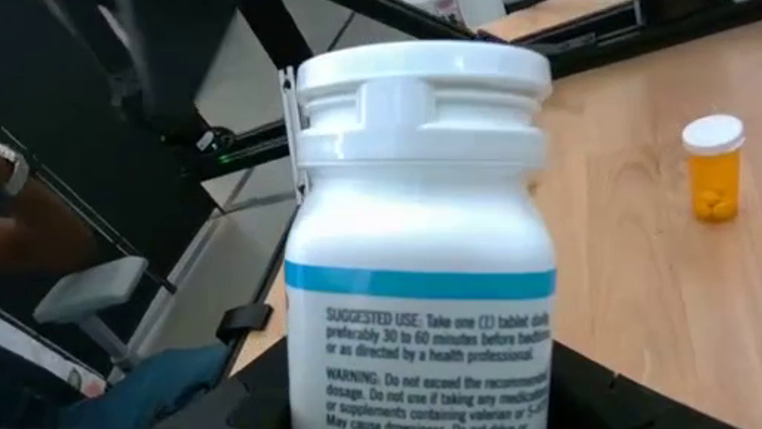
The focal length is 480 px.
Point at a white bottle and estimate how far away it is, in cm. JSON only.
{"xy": [423, 275], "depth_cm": 5.8}
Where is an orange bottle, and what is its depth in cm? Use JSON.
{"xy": [713, 135], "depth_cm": 24.8}
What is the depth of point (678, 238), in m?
0.286
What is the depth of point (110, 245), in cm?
209.5
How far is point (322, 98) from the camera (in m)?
0.068
